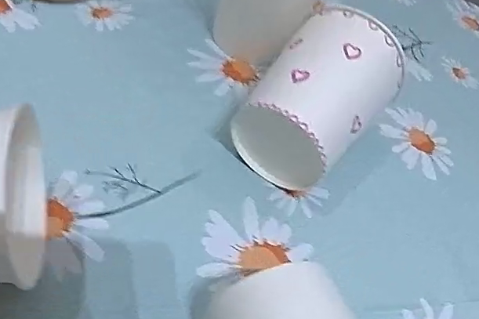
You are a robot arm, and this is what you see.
Operator: Tell me how wide the heart-print cup @ (x=340, y=69) is.
Robot: 5.5 cm
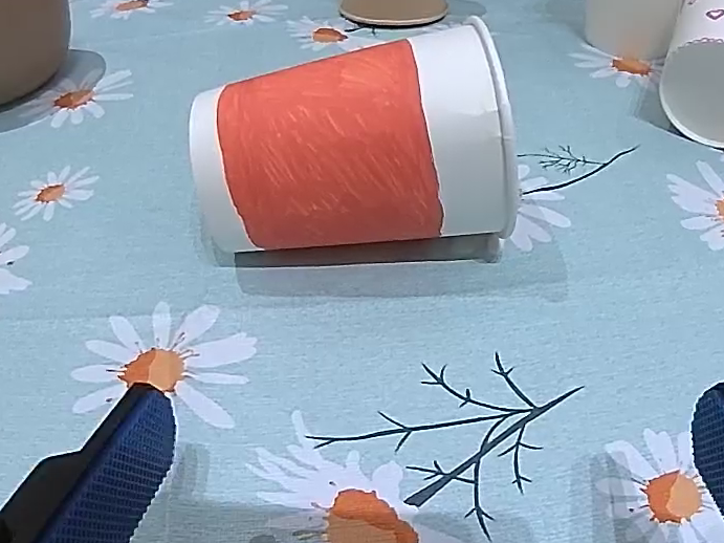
Operator: Tell me how wide the orange-banded paper cup @ (x=376, y=143) is.
Robot: 5.6 cm
